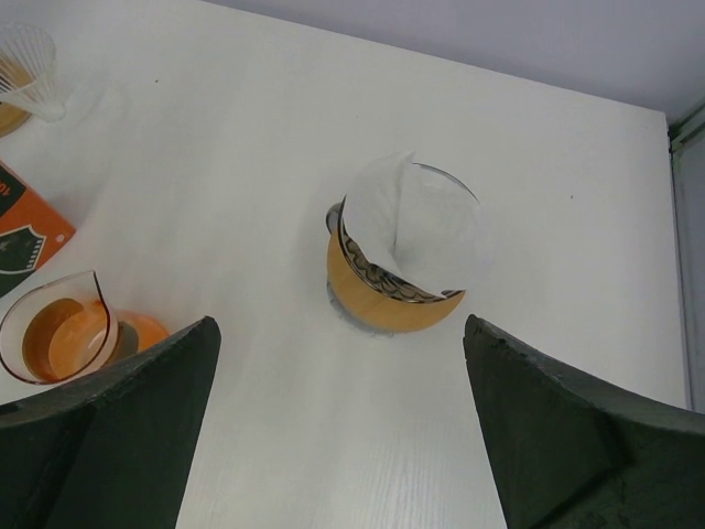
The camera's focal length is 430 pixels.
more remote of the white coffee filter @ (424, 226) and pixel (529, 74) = Pixel (529, 74).
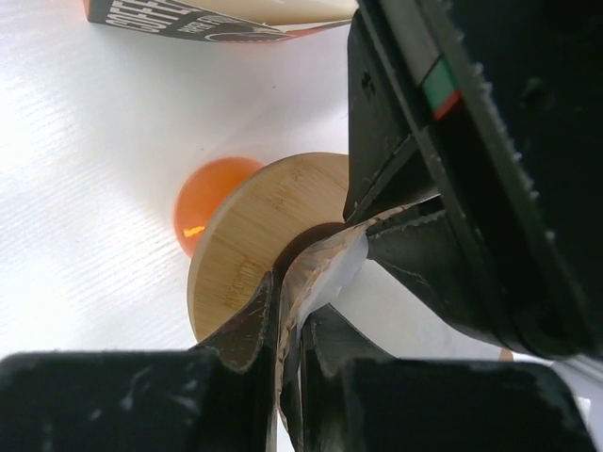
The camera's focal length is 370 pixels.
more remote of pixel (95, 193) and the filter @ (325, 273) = Pixel (95, 193).
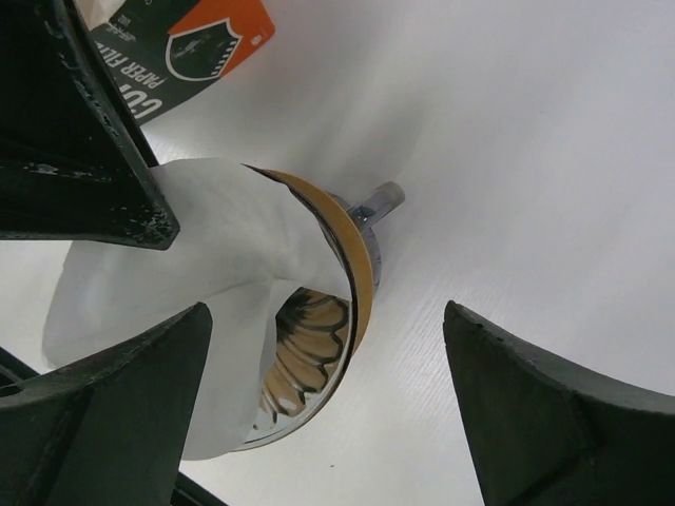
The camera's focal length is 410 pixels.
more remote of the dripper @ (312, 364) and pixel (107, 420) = The dripper @ (312, 364).
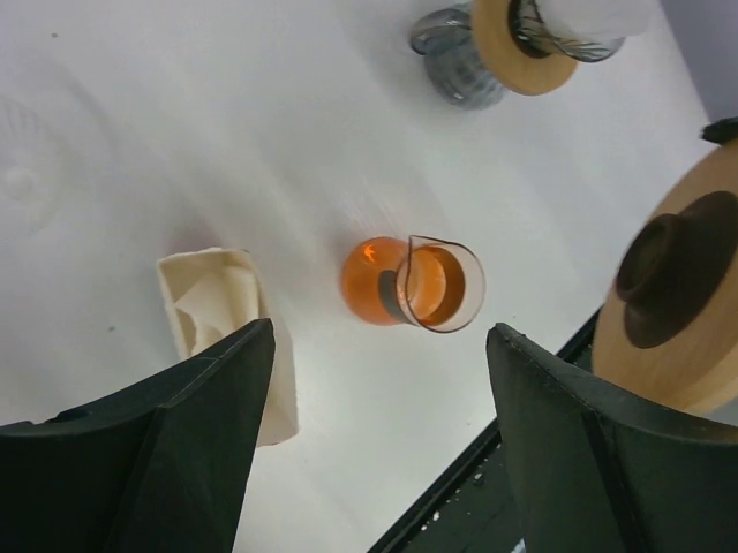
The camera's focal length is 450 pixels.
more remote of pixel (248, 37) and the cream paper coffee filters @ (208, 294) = Pixel (248, 37).
